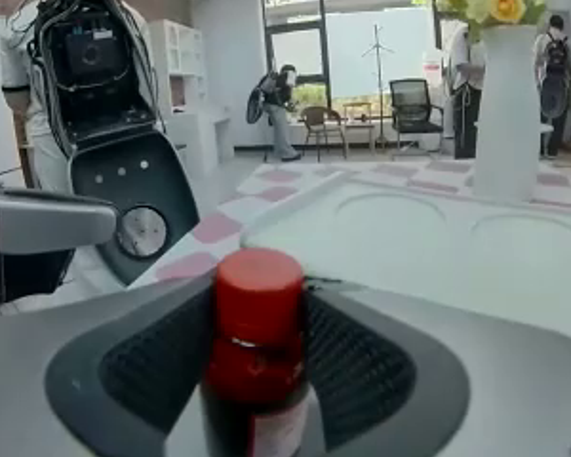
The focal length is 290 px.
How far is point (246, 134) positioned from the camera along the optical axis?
4.245m

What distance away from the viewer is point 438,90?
351.0 cm

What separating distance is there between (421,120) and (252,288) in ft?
12.685

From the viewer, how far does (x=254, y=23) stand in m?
3.483

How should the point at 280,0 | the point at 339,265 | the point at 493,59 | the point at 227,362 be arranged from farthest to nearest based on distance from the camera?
the point at 280,0 > the point at 493,59 > the point at 339,265 > the point at 227,362

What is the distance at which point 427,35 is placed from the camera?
3402 millimetres

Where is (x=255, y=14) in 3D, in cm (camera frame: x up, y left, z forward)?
(310.8, 38.8, 341.3)

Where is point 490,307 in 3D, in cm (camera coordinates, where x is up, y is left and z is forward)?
(-4.3, -9.7, 13.1)

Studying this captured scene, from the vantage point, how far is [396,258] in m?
0.177

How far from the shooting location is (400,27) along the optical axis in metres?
3.395

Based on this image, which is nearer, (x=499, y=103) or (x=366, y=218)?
(x=366, y=218)

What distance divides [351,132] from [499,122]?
389.7cm

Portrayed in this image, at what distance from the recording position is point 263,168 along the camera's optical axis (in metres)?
0.619

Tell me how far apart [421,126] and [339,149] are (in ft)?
3.982

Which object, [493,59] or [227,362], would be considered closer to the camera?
[227,362]

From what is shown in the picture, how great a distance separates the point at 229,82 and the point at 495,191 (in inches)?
170.90

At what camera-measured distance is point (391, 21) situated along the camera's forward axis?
3.378 meters

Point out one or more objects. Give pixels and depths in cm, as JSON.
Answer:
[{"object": "bottle", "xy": [255, 372], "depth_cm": 11.1}]
